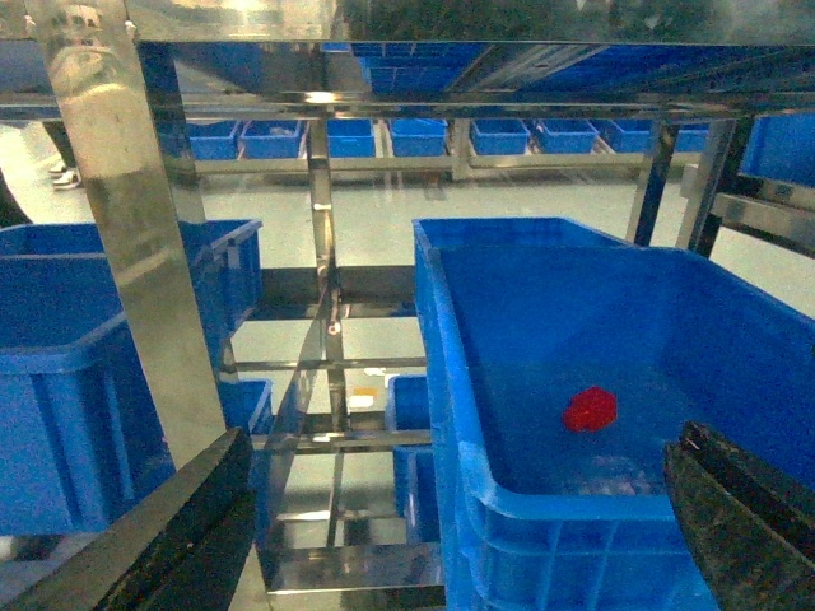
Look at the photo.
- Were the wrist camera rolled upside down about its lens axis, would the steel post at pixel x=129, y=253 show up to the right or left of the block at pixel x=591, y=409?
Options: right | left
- right
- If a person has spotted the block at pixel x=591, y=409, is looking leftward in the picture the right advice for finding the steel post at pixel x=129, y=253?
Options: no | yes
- yes
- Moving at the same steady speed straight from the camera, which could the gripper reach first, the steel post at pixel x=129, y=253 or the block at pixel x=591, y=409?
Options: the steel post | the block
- the steel post
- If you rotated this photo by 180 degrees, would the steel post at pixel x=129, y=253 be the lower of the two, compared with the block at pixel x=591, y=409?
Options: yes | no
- yes
